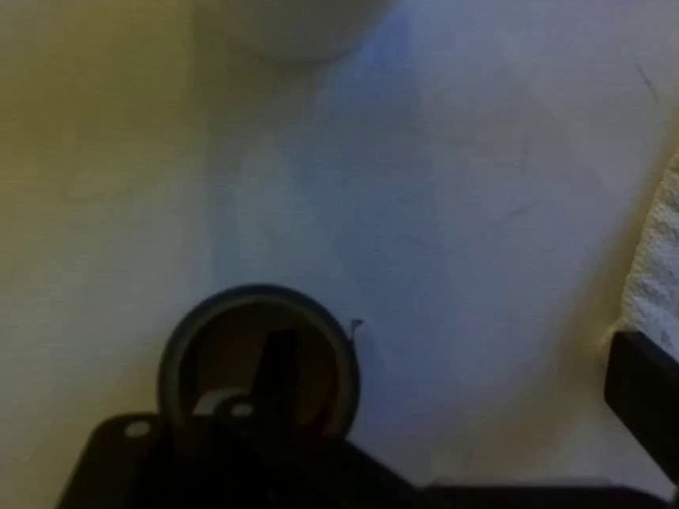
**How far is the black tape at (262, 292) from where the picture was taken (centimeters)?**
Looks like 15.7 cm.

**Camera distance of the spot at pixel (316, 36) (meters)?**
The spot at pixel (316, 36) sits about 0.147 m away.

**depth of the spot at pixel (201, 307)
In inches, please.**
The depth is 6.1 in.

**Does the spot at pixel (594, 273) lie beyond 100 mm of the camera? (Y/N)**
Y

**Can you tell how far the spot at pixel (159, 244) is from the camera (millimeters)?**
Roughly 160 mm.

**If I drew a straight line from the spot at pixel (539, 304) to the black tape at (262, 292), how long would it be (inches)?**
About 3.1 in.

